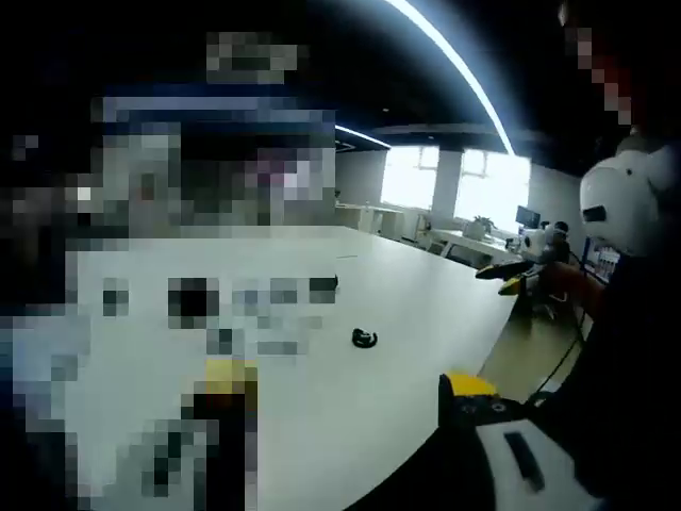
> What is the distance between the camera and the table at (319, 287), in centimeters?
52.0 cm
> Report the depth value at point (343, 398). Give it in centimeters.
23.3 cm
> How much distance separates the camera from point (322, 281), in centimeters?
55.6 cm
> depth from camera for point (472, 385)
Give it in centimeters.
8.3 cm
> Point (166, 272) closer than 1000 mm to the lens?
Yes
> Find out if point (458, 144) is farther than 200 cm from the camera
Yes
